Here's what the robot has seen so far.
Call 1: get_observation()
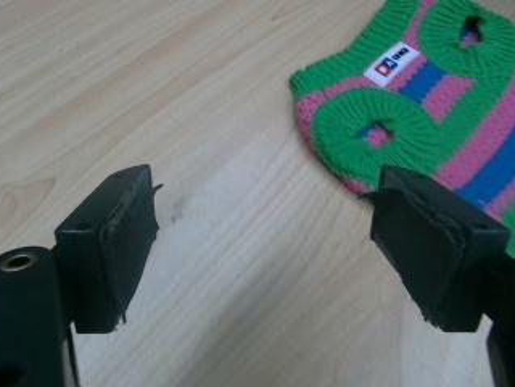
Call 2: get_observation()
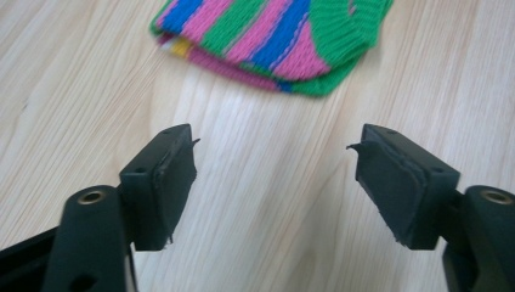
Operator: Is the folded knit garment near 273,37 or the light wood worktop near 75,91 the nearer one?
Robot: The folded knit garment.
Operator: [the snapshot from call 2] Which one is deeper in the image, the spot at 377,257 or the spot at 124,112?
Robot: The spot at 124,112.
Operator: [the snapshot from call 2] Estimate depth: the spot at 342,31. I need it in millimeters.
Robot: Approximately 157 mm.
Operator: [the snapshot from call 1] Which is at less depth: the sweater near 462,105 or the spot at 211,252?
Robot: The spot at 211,252.
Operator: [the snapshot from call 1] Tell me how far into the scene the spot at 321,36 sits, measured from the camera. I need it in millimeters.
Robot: Approximately 232 mm.
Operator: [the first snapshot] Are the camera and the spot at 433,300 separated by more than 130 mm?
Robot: No.
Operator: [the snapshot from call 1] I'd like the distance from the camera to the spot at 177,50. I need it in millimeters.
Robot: Approximately 222 mm.
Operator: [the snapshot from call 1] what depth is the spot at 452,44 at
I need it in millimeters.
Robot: Approximately 217 mm.
